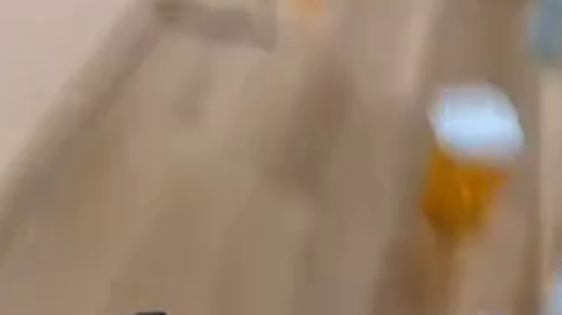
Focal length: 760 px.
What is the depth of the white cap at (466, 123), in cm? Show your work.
True size: about 4.6 cm
Opposite edges: (431, 123), (518, 123)
Apparent size = 518 - 431 = 87 px
Distance = focal length * true size / apparent size = 760 * 4.6 / 87 = 40.2 cm
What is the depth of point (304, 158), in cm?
47.6
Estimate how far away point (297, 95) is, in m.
0.522
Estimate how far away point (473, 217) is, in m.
0.433
